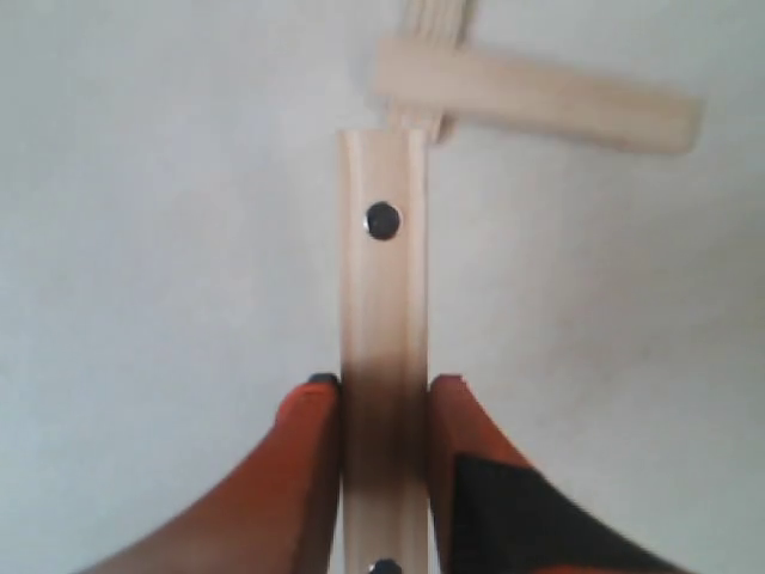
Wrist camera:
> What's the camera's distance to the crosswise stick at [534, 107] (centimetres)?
I'd say 18.6 centimetres.
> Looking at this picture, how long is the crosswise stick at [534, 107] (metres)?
0.101 metres end to end.
